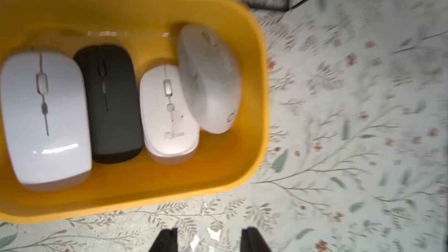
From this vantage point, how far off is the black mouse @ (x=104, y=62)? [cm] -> 20.8 cm.
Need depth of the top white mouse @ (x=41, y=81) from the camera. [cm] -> 17.3 cm.
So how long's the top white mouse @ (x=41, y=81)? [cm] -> 10.7 cm.
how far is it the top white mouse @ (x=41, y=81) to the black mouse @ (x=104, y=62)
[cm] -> 5.3 cm.
